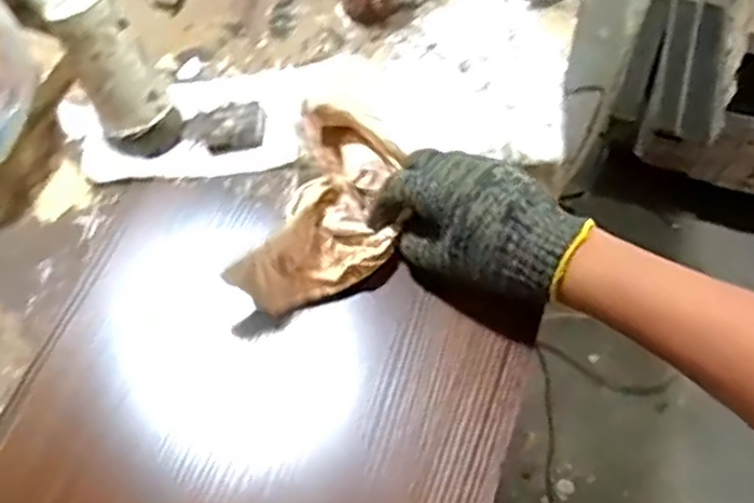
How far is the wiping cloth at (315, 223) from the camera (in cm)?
55.3
